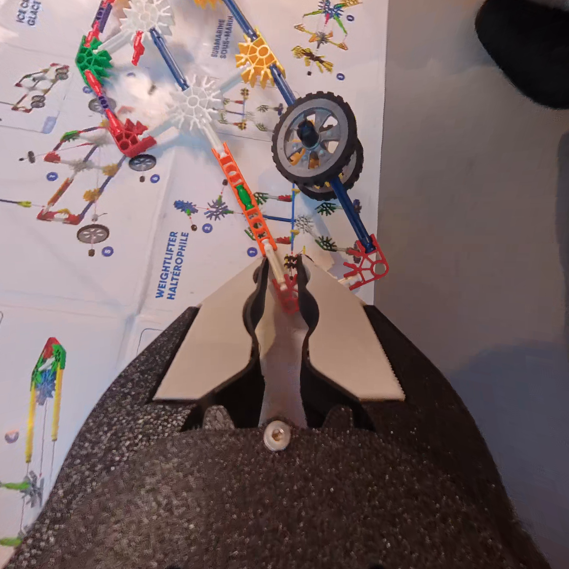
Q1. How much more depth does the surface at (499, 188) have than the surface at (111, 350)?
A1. Close to 1.6 inches.

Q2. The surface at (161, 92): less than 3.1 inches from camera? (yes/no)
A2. no

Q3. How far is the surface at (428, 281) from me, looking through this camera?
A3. Around 6.4 inches.

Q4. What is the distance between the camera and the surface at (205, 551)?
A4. 1.5 inches.

